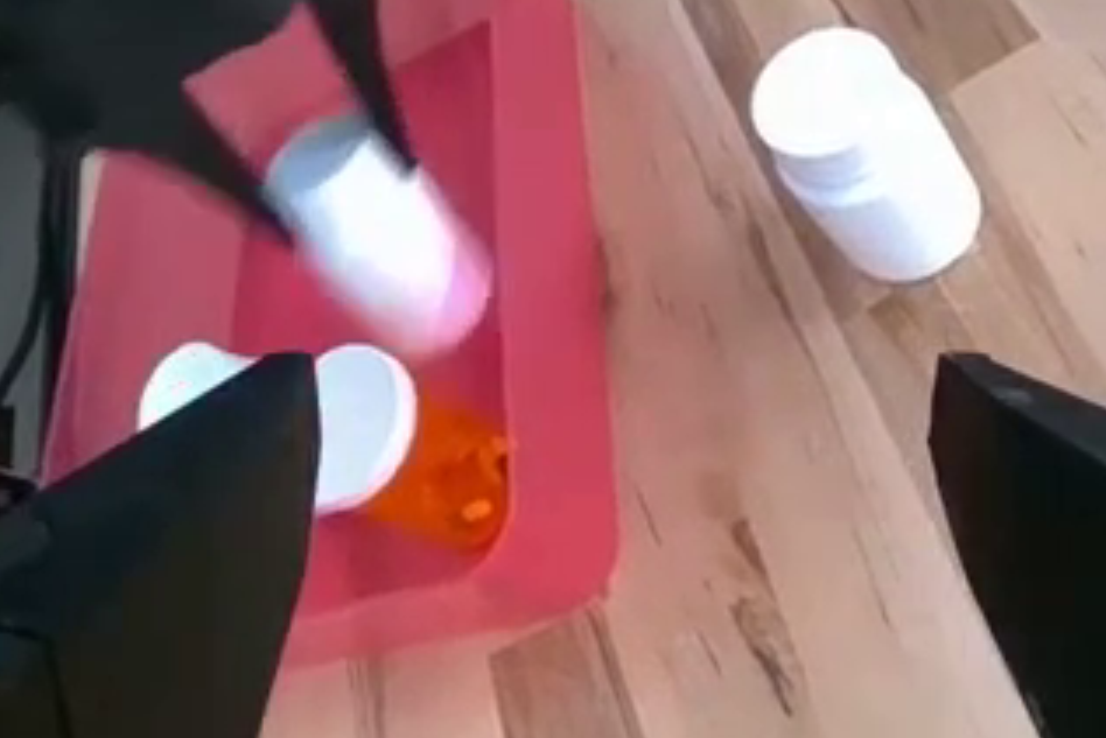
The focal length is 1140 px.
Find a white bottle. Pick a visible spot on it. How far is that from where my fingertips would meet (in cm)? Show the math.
Where the fingertips would meet: pixel (644, 396), depth ≈ 10.9 cm
White bottle: pixel (876, 176), depth ≈ 27.0 cm
Forward = object depth - fingertip depth = 27.0 - 10.9 = 16.1 cm
Right of the fingertips ≈ 7.1 cm
Down from the fingertips ≈ -2.5 cm
Total distance = √(forward² + right² + down²) = √(16.1² + 7.1² + (-2.5)²) = 17.8 cm
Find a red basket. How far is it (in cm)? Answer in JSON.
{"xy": [183, 281], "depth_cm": 44.6}
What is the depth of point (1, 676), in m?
0.054
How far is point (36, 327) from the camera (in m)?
0.526
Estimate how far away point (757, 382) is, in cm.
32.2
